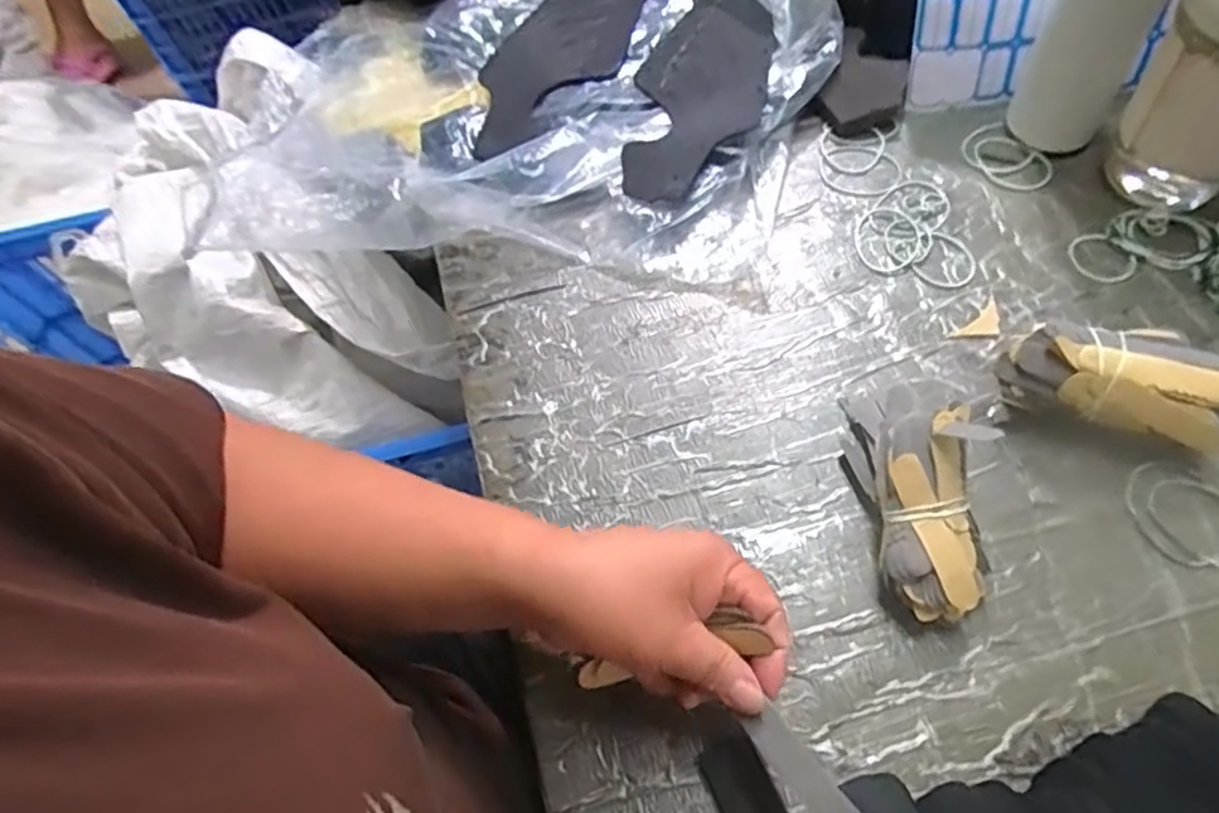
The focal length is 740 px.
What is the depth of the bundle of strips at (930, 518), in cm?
39.8
